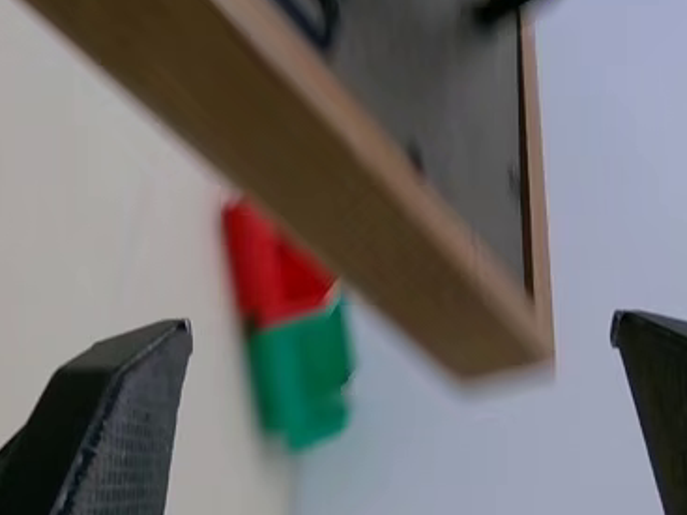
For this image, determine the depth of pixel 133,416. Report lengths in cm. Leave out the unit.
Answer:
7.7
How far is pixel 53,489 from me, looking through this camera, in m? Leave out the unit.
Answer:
0.062
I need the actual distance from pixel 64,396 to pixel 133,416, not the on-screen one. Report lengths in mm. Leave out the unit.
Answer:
8
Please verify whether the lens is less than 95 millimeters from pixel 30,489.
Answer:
Yes.
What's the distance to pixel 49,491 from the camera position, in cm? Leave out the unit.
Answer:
6.2
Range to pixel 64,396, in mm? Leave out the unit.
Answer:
71
